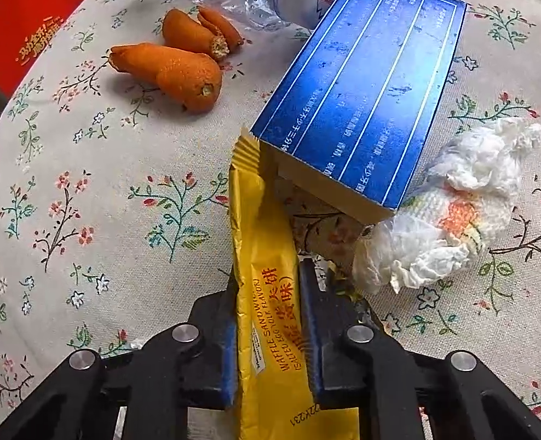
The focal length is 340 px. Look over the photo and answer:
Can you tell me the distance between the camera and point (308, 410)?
0.098 m

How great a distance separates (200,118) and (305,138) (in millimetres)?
80

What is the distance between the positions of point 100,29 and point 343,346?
0.907 ft

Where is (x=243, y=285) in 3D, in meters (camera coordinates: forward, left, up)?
(0.102, 0.008, -0.020)

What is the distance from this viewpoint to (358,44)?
4.36 inches

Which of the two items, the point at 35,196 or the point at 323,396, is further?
the point at 35,196

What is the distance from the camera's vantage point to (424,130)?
9.7cm

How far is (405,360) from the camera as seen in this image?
70mm

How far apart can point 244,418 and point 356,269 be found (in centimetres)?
6.0

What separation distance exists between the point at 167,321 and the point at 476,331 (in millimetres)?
126

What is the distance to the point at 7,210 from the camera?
179 mm

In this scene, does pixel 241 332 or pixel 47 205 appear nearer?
pixel 241 332

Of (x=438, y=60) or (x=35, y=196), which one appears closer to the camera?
(x=438, y=60)

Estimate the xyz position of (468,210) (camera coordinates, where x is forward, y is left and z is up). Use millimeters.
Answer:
(100, -66, 2)

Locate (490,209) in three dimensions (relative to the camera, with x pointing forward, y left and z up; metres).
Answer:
(0.099, -0.076, 0.002)

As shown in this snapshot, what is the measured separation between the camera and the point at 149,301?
0.141 meters

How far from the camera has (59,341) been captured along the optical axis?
14.3 centimetres

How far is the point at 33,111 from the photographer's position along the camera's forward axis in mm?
202

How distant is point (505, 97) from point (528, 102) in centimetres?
1.5

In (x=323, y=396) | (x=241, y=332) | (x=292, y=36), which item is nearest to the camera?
(x=323, y=396)

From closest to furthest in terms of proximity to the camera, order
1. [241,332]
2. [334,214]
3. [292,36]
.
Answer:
1. [241,332]
2. [334,214]
3. [292,36]

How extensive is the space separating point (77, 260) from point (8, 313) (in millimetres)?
72

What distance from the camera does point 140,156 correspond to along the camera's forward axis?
165 millimetres
